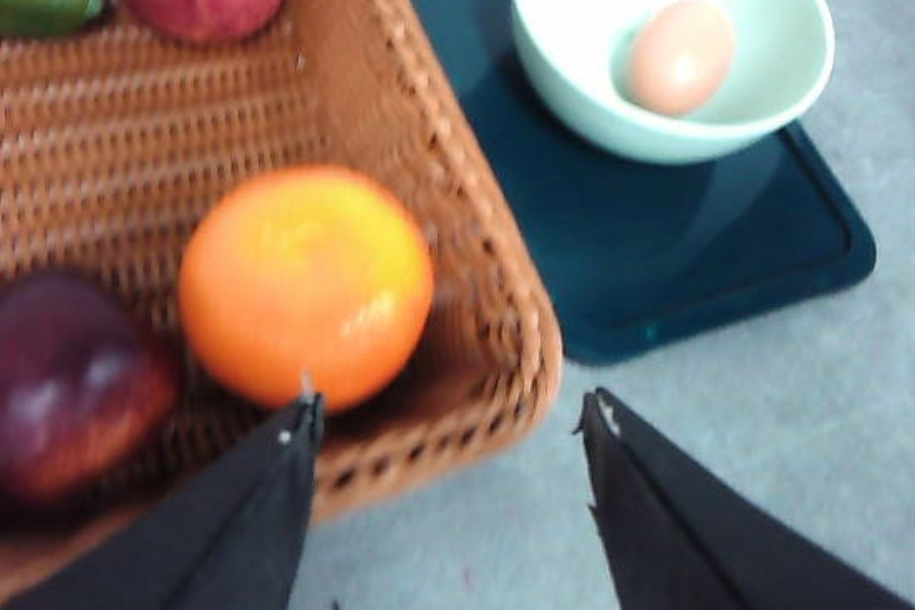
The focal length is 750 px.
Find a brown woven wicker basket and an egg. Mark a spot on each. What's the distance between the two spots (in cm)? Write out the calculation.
Brown woven wicker basket: at (83, 150), depth ≈ 28.4 cm
Egg: at (680, 58), depth ≈ 33.4 cm
Gap across the image ≈ 24.3 cm
Depth gap = 33.4 − 28.4 = 5.0 cm
Distance = √(gap across the image² + depth gap²) = √(24.3² + 5.0²) = 24.8 cm
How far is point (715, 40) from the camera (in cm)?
34.0
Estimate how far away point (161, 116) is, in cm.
29.6
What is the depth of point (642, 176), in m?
0.339
